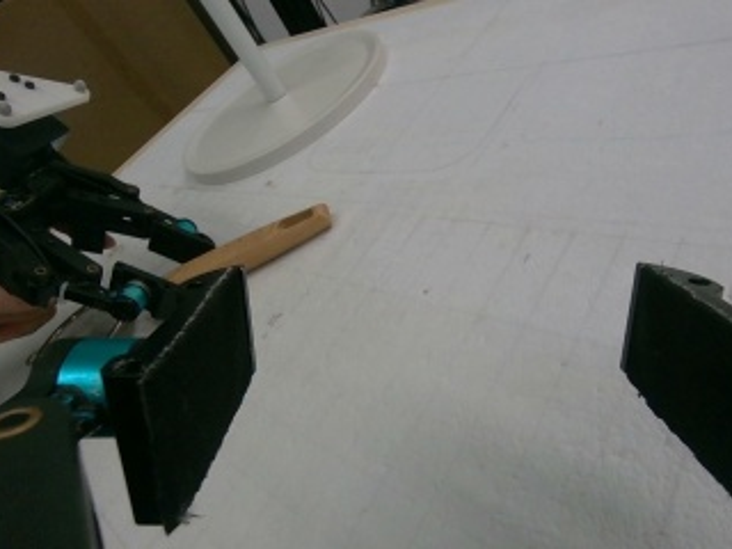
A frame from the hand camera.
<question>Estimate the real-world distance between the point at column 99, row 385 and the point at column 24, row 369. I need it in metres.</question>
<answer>~0.353 m</answer>
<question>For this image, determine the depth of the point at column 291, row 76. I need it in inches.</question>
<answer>That's 18.9 in.</answer>
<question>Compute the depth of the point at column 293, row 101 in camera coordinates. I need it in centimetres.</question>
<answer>42.9 cm, roughly.</answer>
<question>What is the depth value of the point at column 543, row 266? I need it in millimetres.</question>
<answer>192 mm.</answer>
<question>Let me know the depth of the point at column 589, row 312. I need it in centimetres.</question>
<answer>16.9 cm from the camera.</answer>
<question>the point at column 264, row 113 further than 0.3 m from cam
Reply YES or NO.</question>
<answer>YES</answer>
